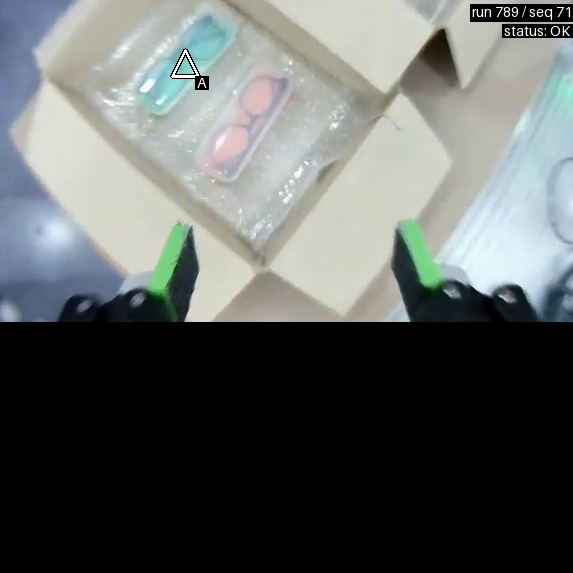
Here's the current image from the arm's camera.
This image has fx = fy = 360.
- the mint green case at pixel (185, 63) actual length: 16.3 cm.
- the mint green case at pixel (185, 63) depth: 46.7 cm.
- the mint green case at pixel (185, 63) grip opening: 5.0 cm.
